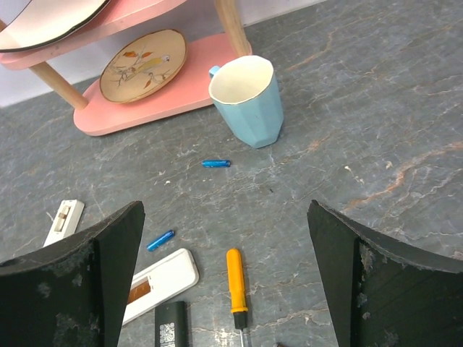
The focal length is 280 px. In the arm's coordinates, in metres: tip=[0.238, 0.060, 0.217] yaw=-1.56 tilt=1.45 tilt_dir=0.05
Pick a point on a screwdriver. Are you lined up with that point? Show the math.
Screwdriver: pixel (234, 256)
Spot straight below the gripper: (292, 282)
Offset right in the image: about -0.063 m
Offset up in the image: about 0.032 m
Image right, in the arm's axes = (cos(yaw), sin(yaw)) = (cos(-1.56), sin(-1.56)) = (0.011, -1.000)
Image up, in the arm's axes = (-sin(yaw), cos(yaw)) = (1.000, 0.011)
Move = offset right * image right + offset up * image up = -0.063 * (0.011, -1.000) + 0.032 * (1.000, 0.011) = (0.031, 0.063) m
Goal = tip + move = (0.238, 0.060) + (0.031, 0.063) = (0.269, 0.123) m
Length of the move = sqrt(0.031^2 + 0.063^2) = 0.070 m
Lined up (within 0.02 m)? 0.070 >= 0.02, so no
